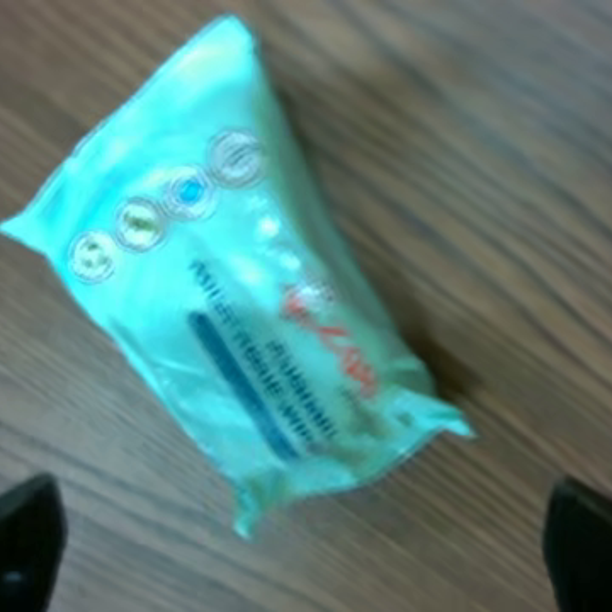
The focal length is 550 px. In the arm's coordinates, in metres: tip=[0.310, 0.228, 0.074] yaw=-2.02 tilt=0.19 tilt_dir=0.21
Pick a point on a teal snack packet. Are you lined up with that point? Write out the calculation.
Teal snack packet: pixel (179, 228)
Going straight down, the gripper lands at: (324, 386)
Error right in the picture ≈ -0.037 m
Error up in the picture ≈ 0.040 m
Picture right, in the arm's axes = (cos(yaw), sin(yaw)) = (cos(-2.02), sin(-2.02)) = (-0.434, -0.901)
Picture up, in the arm's axes = (-sin(yaw), cos(yaw)) = (0.901, -0.434)
Move = error right × picture right + error up × picture up = -0.037 × (-0.434, -0.901) + 0.040 × (0.901, -0.434) = (0.052, 0.016) m
New position = tip + move = (0.310, 0.228) + (0.052, 0.016) = (0.362, 0.244) m
Distance to move = √(0.052² + 0.016²) = 0.054 m
Lined up (within 0.02 m)? 0.054 ≥ 0.02, so no
